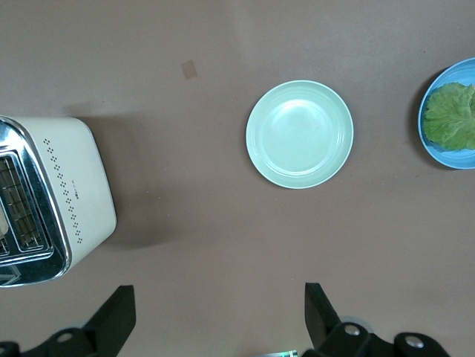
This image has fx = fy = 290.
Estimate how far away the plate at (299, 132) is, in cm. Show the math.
Actual size ≈ 20.0 cm
Edges: (299, 80), (299, 188)
Size in the image = 188 − 80 = 108 px
Depth = focal length × actual size ÷ size in the image = 290 × 20.0 ÷ 108 = 53.7 cm
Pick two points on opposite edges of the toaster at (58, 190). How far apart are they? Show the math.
Actual size ≈ 25.6 cm
Edges: (58, 117), (58, 276)
Size in the image = 276 − 117 = 159 px
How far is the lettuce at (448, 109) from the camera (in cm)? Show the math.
Actual size ≈ 11.7 cm
Edges: (448, 83), (448, 149)
Size in the image = 149 − 83 = 66 px
Depth = focal length × actual size ÷ size in the image = 290 × 11.7 ÷ 66 = 51.4 cm
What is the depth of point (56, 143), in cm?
43.5
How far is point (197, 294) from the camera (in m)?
0.63
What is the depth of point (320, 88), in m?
0.52
